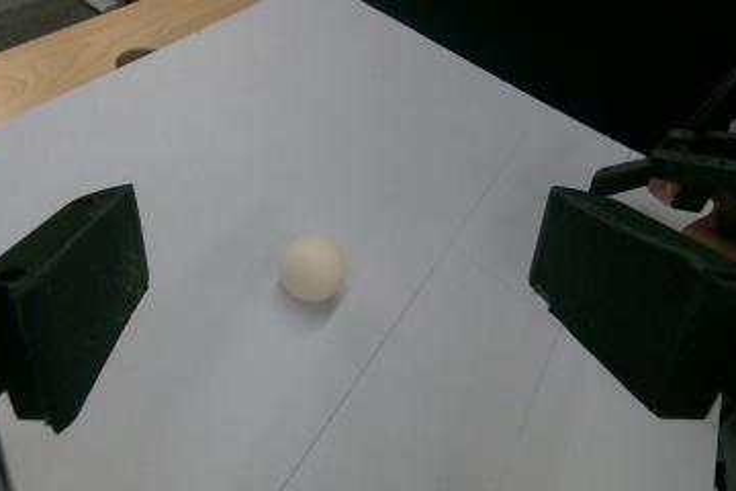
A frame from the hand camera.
Q: Edge to edge, how wide is the ball near <311, 269>?
A: Width-wise, the ball near <311, 269> comes in at 0.037 m.
Q: Please report the distance between the lens and the ball near <311, 269>.
A: The ball near <311, 269> appears at a camera distance of 0.251 m.
